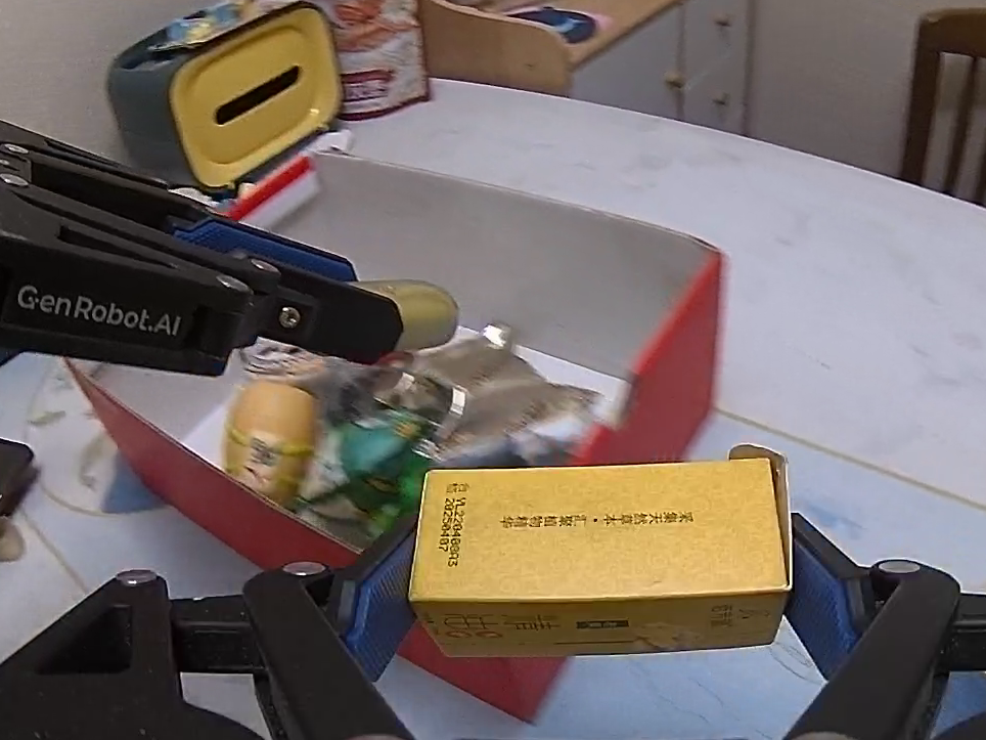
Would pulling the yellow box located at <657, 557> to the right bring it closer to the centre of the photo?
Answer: No.
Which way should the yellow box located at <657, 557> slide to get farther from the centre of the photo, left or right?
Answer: Right.
